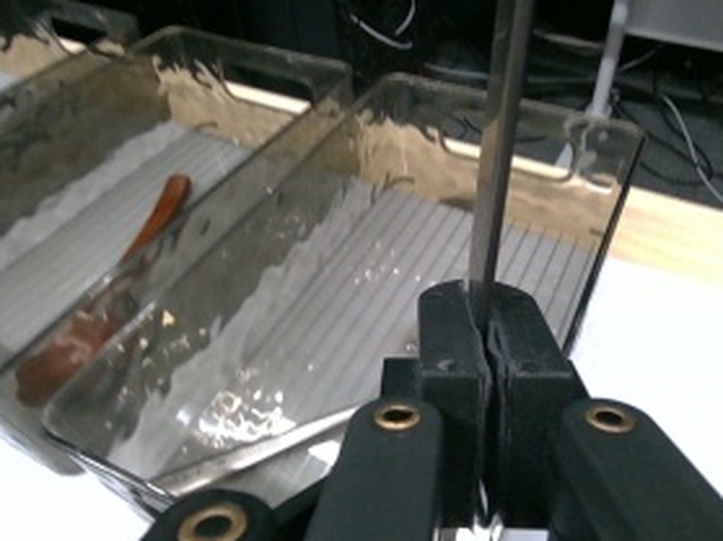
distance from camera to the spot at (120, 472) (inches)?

7.3 in

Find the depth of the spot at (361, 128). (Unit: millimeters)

331 mm

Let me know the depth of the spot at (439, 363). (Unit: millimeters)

76 mm

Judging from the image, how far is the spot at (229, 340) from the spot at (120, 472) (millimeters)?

102 mm

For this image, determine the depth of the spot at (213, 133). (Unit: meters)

0.449 m

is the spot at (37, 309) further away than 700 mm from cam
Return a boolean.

false

